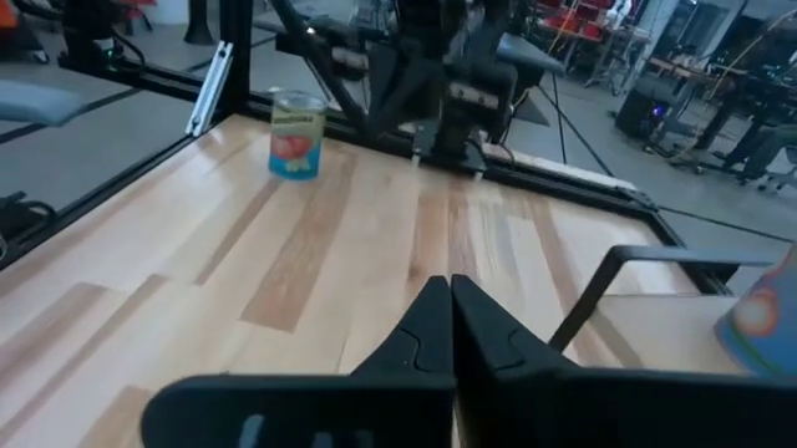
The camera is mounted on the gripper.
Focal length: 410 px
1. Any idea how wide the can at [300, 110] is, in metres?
Around 0.063 m across.
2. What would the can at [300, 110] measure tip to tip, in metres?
It's about 0.110 m long.
